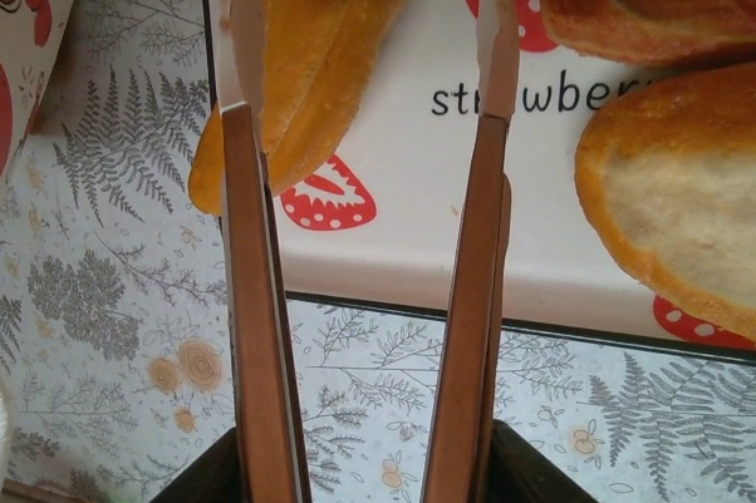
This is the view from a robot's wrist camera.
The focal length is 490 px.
Which way, right or left, should a helper shove the pale-topped loaf at 680,203, as seen by the camera, so the gap between it and the gripper shrinks? -> Left
If a divider is placed between the orange pastry at 318,65 and the pale-topped loaf at 680,203, on which side of it in the image does the orange pastry at 318,65 end up, right or left? -> Left
Turn the image a quarter turn anticlockwise: which of the orange pastry at 318,65 or the pale-topped loaf at 680,203 is then nearer the right-hand edge? -> The pale-topped loaf
Working up from the photo's lower edge, would the pale-topped loaf at 680,203 be met sooner than the orange pastry at 318,65? -> Yes
